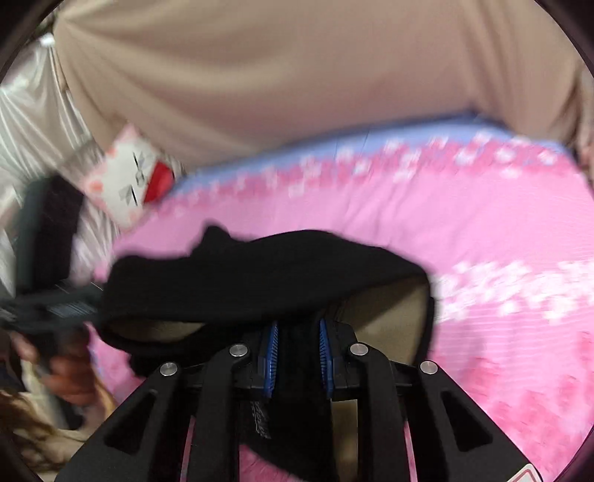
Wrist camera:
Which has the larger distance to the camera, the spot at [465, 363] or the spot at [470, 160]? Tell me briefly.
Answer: the spot at [470, 160]
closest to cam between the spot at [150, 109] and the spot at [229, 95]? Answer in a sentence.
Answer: The spot at [229, 95] is closer to the camera.
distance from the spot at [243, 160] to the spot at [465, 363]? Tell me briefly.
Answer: Looks like 66.7 cm.
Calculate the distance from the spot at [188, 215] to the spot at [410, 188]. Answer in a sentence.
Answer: I get 52.0 cm.
